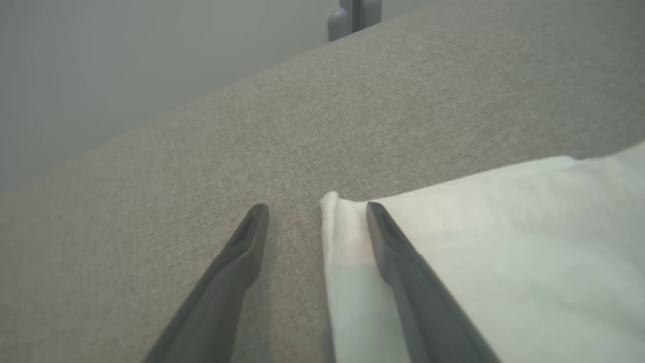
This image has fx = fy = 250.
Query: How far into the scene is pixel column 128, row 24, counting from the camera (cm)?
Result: 29.3 cm.
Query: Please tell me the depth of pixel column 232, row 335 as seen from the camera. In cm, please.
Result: 7.1 cm.
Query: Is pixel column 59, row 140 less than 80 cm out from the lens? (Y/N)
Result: Y.
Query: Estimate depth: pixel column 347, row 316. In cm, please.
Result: 8.3 cm.
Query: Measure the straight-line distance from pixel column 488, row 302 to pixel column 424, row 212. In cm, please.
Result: 3.7 cm.
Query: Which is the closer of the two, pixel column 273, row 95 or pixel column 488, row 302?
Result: Pixel column 488, row 302.
